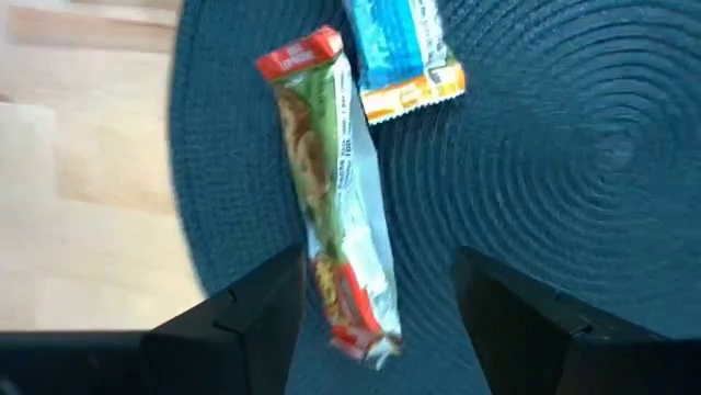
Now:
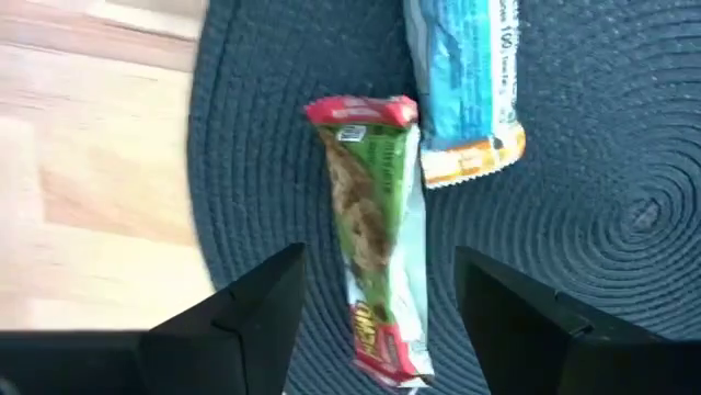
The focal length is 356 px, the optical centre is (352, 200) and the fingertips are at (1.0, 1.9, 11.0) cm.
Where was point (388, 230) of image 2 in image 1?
[328, 154]
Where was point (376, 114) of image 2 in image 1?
[311, 55]
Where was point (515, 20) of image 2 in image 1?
out of view
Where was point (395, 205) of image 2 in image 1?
[330, 129]
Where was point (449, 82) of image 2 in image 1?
[370, 14]
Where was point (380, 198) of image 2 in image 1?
[317, 125]
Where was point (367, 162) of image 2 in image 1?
[306, 97]
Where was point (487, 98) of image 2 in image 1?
[410, 28]
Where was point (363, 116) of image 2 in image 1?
[303, 62]
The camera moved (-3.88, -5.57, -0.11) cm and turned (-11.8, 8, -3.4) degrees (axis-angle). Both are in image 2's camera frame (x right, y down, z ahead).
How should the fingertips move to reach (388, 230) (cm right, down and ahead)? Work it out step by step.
Same point in image 1: (328, 154)
Lens distortion: small
Without the rotation = (328, 154) rotated by (11.8, -8, 3.4) degrees = (280, 71)
Shift in y = 71 − 230 = -159 px
Pixels from centre = 71 − 200 = -129 px
Depth = (focal length × move down − pixels from centre × move ahead) / shift = (356 × (-5.57) − (-129) × (-0.11)) / (-159) = (-1982.92 − 14.19) / (-159) = -1997.11 / (-159) = 12.6 cm
Right of the camera = (x − centre x) × depth / focal length = (388 − 352) × 12.6 / 356 = 1.3 cm
Down from the camera = (y − centre y) × depth / focal length = (230 − 200) × 12.6 / 356 = 1.1 cm
From the fingertips = (right, down, depth) − fingertips = (1.3, 1.1, 12.6) − (1.0, 1.9, 11.0) = (0.3, -0.8, 1.6) cm
If I closed now, would that point be between the fingertips? no
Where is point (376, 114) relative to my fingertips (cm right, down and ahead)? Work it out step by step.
Same point in image 1: (311, 55)
Lens distortion: small
Without the rotation = (311, 55) rotated by (11.8, -8, 3.4) degrees = (264, -50)
Shift in y = -50 − 114 = -164 px
Pixels from centre = -50 − 200 = -250 px
Depth = (focal length × move down − pixels from centre × move ahead) / shift = (356 × (-5.57) − (-250) × (-0.11)) / (-164) = (-1982.92 − 27.5) / (-164) = -2010.42 / (-164) = 12.3 cm
Right of the camera = (x − centre x) × depth / focal length = (376 − 352) × 12.3 / 356 = 0.8 cm
Down from the camera = (y − centre y) × depth / focal length = (114 − 200) × 12.3 / 356 = -3.0 cm
From the fingertips = (right, down, depth) − fingertips = (0.8, -3.0, 12.3) − (1.0, 1.9, 11.0) = (-0.2, -4.9, 1.3) cm
If I closed now, would that point be between the fingertips? no
